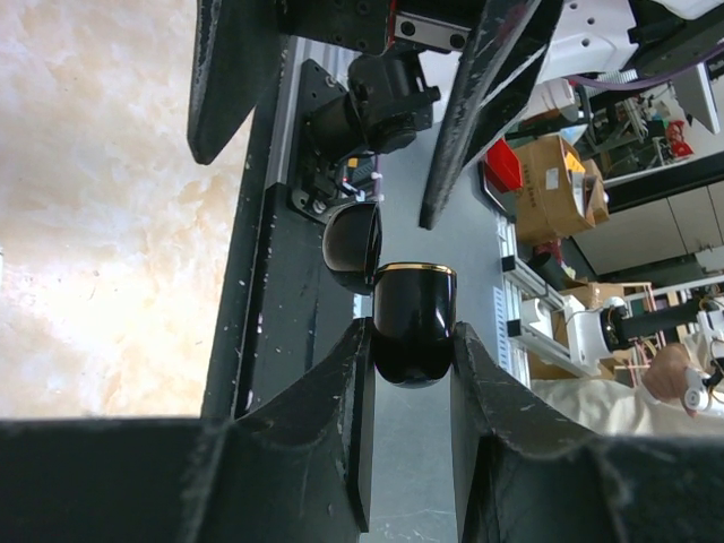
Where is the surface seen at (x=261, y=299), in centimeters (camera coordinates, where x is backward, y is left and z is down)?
(-43.9, 8.6, 2.4)

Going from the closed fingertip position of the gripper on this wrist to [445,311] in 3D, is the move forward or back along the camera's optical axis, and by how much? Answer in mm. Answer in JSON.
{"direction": "back", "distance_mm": 26}

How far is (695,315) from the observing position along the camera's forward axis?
0.793m

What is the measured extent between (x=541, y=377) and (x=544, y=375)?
12 millimetres

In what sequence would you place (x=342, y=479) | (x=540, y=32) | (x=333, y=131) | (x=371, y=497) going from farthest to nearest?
1. (x=333, y=131)
2. (x=371, y=497)
3. (x=540, y=32)
4. (x=342, y=479)

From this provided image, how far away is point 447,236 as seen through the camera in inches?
29.21

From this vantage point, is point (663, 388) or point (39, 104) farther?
point (663, 388)

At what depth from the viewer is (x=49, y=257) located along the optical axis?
1.048ft

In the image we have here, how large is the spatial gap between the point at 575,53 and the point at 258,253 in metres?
0.367

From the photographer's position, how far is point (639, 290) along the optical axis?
338.8 cm

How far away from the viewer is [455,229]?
76.8 cm

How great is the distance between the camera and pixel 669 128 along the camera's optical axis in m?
4.955

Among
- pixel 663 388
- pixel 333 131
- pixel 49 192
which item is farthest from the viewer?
pixel 663 388

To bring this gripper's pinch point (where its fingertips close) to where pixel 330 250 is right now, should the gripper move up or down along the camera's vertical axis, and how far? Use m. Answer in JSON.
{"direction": "up", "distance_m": 0.025}

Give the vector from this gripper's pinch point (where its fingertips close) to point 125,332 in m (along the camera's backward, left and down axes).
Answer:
(-0.194, 0.173, 0.021)

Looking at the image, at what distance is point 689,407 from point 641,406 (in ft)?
0.395

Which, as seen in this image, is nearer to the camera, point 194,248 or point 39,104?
point 39,104

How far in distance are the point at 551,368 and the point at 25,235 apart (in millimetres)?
989

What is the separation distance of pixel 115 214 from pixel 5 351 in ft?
0.366

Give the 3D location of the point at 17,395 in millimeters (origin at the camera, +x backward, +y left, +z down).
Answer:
(-290, 190, 69)

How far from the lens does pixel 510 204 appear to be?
0.984 m

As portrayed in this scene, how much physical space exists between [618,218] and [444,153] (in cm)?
456.1

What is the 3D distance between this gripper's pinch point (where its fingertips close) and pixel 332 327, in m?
0.348

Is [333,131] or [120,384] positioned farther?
[333,131]

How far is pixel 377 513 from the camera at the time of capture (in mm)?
475

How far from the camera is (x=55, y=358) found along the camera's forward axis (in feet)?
1.012

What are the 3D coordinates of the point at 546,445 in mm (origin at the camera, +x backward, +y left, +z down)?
(-63, -25, 23)
